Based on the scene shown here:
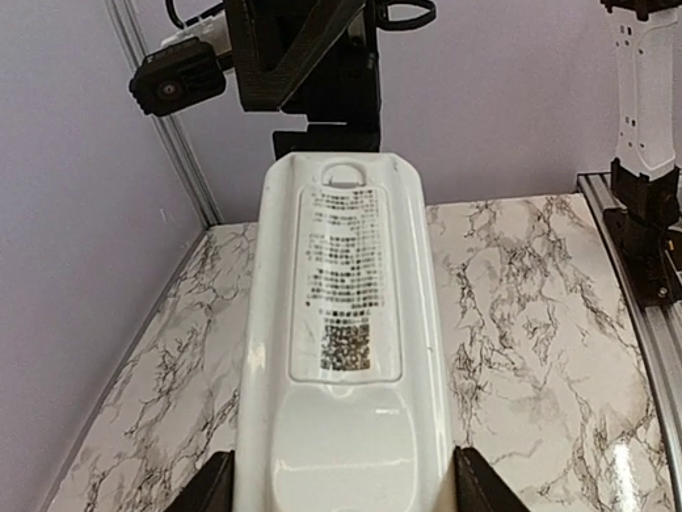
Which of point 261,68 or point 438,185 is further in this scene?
point 438,185

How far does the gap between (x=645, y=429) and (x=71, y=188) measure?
0.791m

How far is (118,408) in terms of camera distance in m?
0.548

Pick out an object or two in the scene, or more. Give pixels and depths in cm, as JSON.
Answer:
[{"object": "cover", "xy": [339, 273], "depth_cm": 10.5}]

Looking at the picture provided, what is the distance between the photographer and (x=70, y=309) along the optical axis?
558mm

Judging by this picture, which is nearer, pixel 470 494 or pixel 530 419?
pixel 470 494

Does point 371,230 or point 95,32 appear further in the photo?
point 95,32

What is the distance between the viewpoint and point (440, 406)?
3.56 inches

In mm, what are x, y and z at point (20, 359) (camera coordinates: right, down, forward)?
(-420, 138, 466)

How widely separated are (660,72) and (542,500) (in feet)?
1.402

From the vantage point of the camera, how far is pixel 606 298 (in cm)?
48.7

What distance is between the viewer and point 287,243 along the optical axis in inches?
4.40

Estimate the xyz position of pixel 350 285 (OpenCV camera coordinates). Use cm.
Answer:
(0.2, 0.7, 10.3)

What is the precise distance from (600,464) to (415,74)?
1.925ft

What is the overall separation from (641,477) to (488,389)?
19.1 cm

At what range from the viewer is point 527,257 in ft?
1.914

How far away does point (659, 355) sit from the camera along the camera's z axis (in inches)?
15.89

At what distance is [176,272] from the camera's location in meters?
0.781
